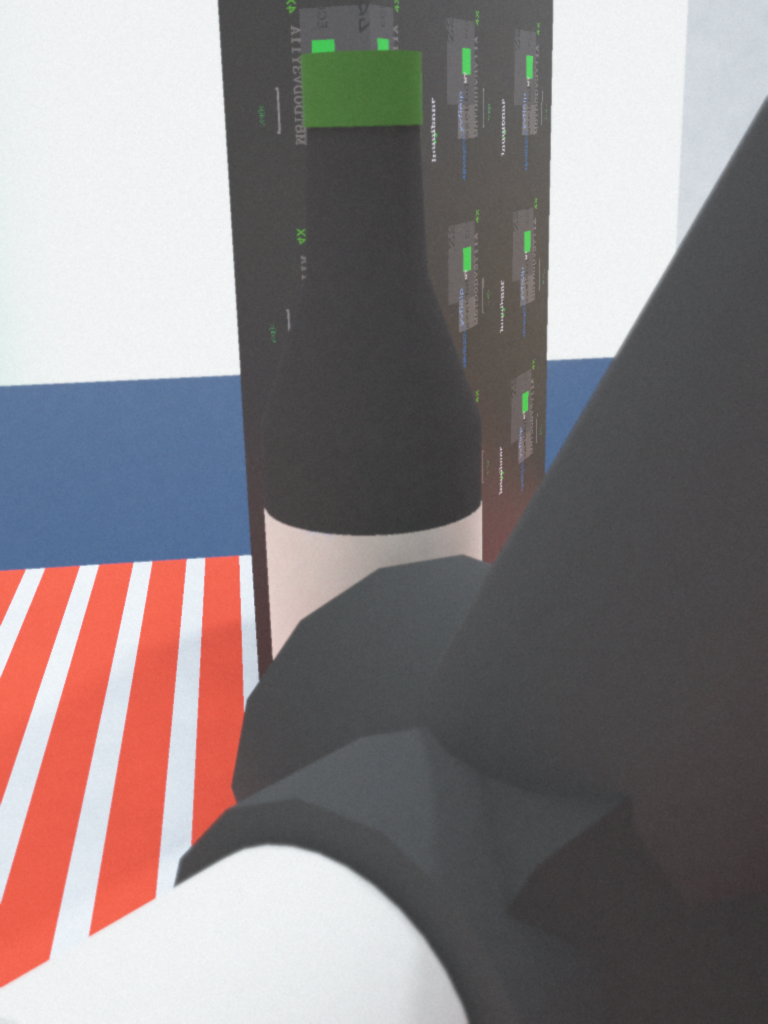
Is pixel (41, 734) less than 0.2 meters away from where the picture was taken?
nope
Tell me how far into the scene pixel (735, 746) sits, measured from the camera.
0.178 meters
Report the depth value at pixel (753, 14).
5.214 meters
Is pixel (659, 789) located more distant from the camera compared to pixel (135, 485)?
nope
